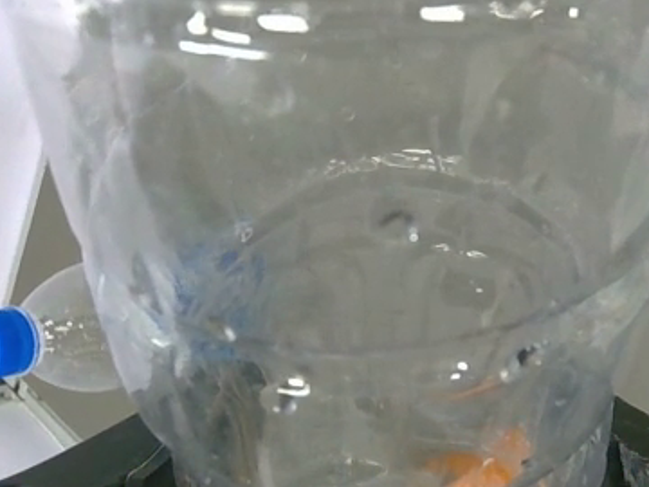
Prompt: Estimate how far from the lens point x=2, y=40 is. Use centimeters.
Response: The camera is 64.0 centimeters from point x=2, y=40.

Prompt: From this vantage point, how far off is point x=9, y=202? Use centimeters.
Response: Looks like 72.0 centimeters.

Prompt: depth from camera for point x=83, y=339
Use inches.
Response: I'd estimate 14.0 inches.

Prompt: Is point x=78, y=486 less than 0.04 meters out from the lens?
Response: No.

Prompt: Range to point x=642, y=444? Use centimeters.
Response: Point x=642, y=444 sits about 8.5 centimeters away.

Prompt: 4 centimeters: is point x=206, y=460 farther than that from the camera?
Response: Yes.

